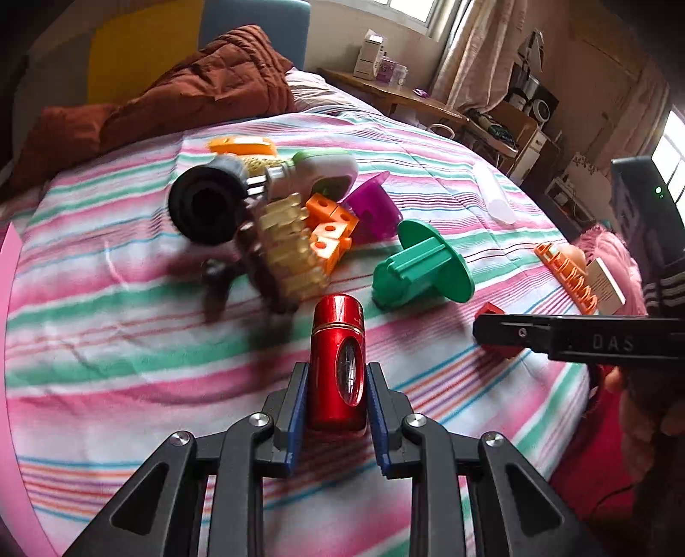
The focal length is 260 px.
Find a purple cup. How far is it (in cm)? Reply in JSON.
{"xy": [369, 202], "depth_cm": 19.2}
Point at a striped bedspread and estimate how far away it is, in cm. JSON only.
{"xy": [117, 358], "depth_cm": 10.3}
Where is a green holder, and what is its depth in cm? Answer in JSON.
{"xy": [429, 264], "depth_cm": 15.5}
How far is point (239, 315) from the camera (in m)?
0.141
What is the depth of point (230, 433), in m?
0.069
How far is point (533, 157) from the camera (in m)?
1.451
